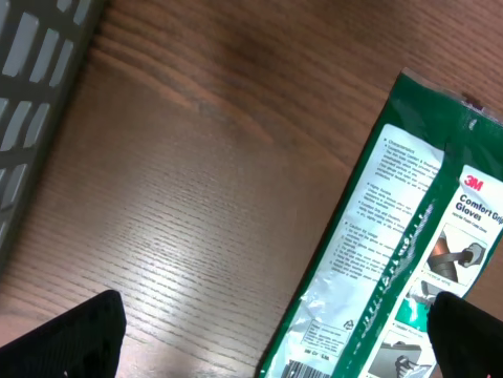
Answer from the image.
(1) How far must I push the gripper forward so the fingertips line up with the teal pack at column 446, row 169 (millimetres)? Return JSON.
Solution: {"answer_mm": 166}
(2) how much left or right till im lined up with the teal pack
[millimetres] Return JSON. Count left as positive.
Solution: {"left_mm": -131}
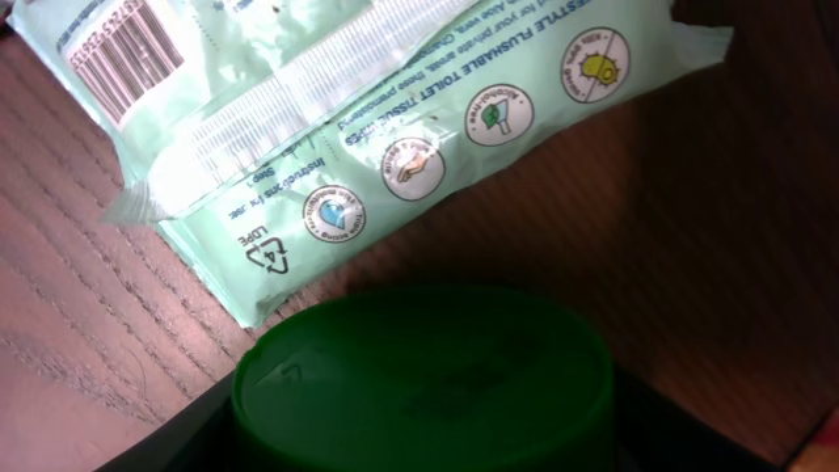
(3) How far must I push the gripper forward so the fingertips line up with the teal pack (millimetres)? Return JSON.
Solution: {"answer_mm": 11}
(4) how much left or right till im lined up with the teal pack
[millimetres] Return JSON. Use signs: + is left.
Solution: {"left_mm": 24}
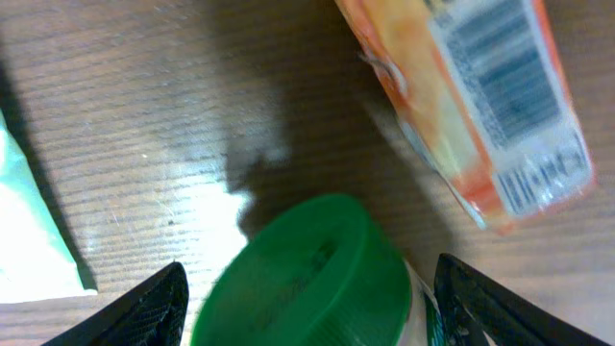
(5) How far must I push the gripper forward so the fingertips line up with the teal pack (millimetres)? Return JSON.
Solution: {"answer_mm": 31}
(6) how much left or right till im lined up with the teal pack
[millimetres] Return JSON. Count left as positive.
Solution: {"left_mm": 116}
